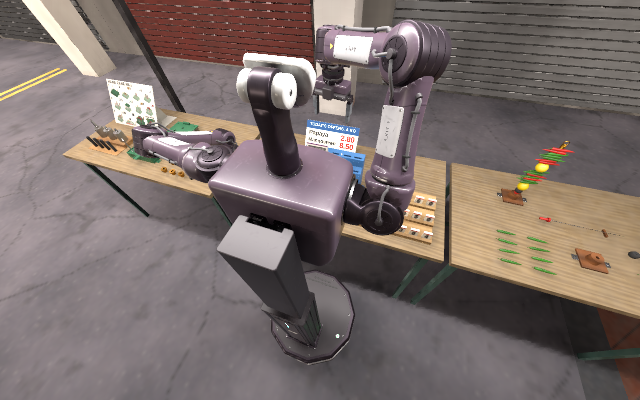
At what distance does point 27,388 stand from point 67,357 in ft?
0.713

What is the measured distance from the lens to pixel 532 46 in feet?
8.712

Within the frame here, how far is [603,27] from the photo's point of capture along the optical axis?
2373 millimetres

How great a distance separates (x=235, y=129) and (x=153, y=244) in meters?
1.291

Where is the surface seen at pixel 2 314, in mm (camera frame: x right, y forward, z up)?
(-2360, 1704, -851)

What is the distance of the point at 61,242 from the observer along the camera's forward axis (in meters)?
2.062

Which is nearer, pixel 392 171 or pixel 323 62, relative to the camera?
pixel 392 171

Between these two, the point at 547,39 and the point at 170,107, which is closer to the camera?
the point at 547,39

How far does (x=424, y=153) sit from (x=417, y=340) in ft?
6.192

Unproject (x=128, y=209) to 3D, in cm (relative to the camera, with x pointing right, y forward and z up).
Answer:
(-189.0, 226.3, -9.4)

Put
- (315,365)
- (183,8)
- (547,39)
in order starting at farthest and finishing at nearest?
(183,8)
(547,39)
(315,365)

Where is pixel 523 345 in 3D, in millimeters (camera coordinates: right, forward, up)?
(1302, 1467, -931)

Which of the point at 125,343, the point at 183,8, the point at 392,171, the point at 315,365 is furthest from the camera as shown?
the point at 183,8

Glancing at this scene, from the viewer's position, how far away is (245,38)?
367.8cm

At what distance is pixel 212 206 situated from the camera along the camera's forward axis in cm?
224.5

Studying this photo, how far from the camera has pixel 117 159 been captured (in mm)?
1502

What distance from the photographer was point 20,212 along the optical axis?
229.2 cm

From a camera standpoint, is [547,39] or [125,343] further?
[547,39]

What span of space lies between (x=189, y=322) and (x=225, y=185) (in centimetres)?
162.6

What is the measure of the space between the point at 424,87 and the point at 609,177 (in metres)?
3.298

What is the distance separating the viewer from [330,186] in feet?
1.521

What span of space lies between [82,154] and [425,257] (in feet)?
7.263

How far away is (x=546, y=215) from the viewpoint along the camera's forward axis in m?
1.123
